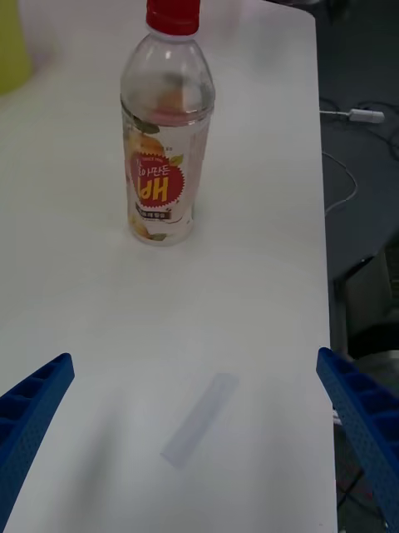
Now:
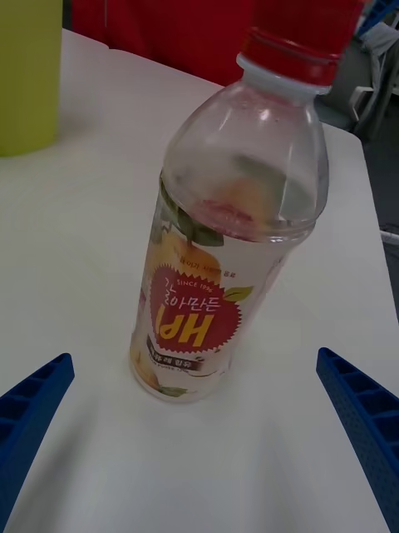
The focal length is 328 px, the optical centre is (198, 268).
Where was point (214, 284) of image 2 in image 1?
[162, 156]
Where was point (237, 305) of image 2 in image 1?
[179, 167]
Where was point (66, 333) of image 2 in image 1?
[84, 217]
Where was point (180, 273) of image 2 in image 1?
[142, 153]
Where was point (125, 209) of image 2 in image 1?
[104, 126]
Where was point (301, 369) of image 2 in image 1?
[245, 218]
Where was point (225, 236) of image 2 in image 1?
[159, 126]
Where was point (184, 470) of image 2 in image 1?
[173, 278]
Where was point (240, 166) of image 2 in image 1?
[159, 86]
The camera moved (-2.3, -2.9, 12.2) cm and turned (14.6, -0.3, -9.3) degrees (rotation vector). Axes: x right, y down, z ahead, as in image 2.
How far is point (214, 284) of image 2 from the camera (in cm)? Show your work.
Same point in image 1: (162, 156)
Lens distortion: small
Corrected for the turn = (162, 156) rotated by (-14.6, 0.3, 9.3) degrees = (177, 239)
Disparity in y = 239 - 284 = -45 px
Pixels from centre = 239 - 268 = -29 px
Depth = (focal length * move down - pixels from centre * move ahead) / disparity = (328 * (-2.9) - (-29) * 12.2) / (-45) = (-951.2 - (-353.8)) / (-45) = -597.4 / (-45) = 13.3 cm
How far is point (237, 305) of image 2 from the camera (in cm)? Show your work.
Same point in image 1: (179, 167)
Lens distortion: small
Corrected for the turn = (179, 167) rotated by (-14.6, 0.3, 9.3) degrees = (191, 252)
Disparity in y = 252 - 305 = -53 px
Pixels from centre = 252 - 268 = -16 px
Depth = (focal length * move down - pixels from centre * move ahead) / disparity = (328 * (-2.9) - (-16) * 12.2) / (-53) = (-951.2 - (-195.2)) / (-53) = -756 / (-53) = 14.3 cm
